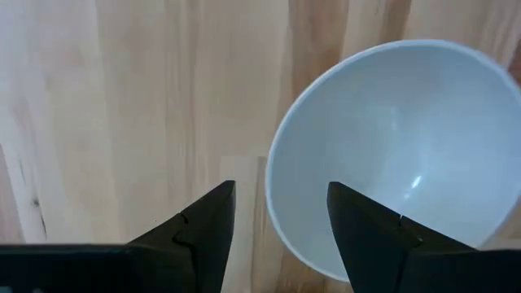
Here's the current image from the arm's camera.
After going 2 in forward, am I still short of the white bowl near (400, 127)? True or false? true
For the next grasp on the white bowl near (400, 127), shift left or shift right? right
